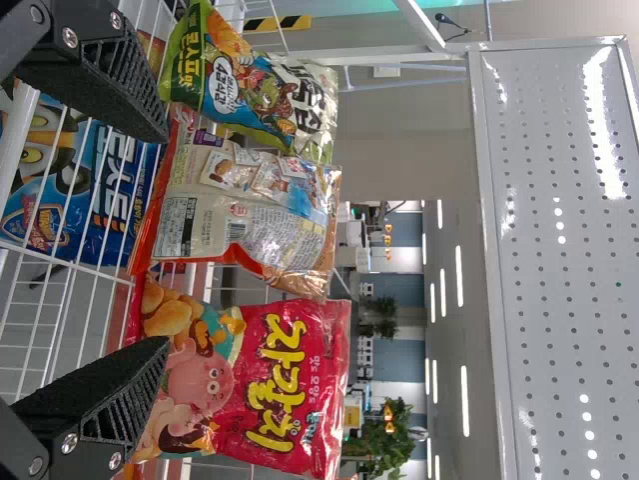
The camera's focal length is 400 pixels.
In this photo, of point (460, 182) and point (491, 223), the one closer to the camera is point (491, 223).
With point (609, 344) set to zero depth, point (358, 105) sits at 1368 mm.
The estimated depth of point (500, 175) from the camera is 449 mm.
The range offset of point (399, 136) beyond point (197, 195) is 1346 mm.
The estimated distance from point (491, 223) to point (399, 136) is 1367 mm.
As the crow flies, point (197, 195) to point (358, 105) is 1493 mm.
